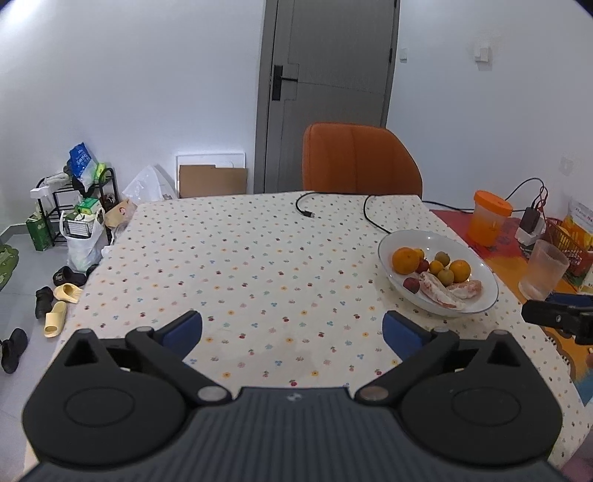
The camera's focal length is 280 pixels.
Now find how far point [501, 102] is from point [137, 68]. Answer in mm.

About 1964 mm, straight-line.

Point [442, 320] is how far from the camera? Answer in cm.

It's roughly 33.1 cm from the lens.

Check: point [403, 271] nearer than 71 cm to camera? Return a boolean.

true

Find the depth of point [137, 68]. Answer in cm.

Close to 124.9 cm.

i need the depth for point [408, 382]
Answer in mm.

Around 63 mm.

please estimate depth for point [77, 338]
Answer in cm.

Looks like 7.0 cm.

